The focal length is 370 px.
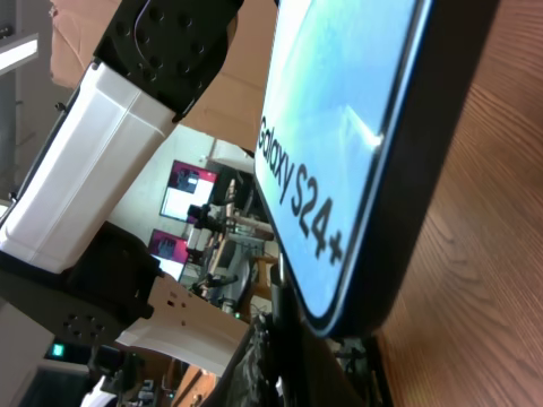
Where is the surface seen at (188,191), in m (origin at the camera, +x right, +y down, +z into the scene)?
(-0.722, -0.104, 3.278)

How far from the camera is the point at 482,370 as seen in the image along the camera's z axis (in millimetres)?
360

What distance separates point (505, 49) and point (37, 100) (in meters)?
5.020

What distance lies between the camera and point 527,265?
0.345 m

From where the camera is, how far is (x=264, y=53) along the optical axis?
32.22 inches

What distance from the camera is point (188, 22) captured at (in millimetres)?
191

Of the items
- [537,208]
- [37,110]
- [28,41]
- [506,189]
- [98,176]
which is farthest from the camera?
[37,110]

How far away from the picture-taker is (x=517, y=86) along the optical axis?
0.427 meters

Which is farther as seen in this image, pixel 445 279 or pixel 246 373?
pixel 445 279

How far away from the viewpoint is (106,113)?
0.231m

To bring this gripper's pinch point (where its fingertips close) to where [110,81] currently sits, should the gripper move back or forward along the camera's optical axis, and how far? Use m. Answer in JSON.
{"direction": "forward", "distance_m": 0.125}

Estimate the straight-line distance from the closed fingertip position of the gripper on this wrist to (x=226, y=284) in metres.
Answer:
2.396

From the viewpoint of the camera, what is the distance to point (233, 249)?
2.483 m

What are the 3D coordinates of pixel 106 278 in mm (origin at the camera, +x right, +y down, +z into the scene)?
(-147, 68, 340)

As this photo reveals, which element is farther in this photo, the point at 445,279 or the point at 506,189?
the point at 445,279

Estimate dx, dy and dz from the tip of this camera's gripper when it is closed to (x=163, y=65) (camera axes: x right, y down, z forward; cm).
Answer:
(-6.3, -10.7, 10.2)

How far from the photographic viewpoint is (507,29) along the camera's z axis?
0.474 m

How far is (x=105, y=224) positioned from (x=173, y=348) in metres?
0.142

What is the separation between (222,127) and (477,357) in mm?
718

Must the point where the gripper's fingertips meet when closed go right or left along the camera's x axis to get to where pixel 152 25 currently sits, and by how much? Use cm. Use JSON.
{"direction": "left", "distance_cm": 6.6}

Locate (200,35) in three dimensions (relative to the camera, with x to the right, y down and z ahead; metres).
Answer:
(-0.036, -0.086, 0.190)

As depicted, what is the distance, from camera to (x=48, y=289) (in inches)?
11.91

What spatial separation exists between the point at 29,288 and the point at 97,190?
110 millimetres

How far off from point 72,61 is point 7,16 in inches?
155.60

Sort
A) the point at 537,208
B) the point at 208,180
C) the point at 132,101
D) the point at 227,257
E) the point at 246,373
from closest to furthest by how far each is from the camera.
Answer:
the point at 246,373 → the point at 132,101 → the point at 537,208 → the point at 227,257 → the point at 208,180

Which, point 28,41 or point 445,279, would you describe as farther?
point 28,41

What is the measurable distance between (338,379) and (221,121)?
87.3 centimetres
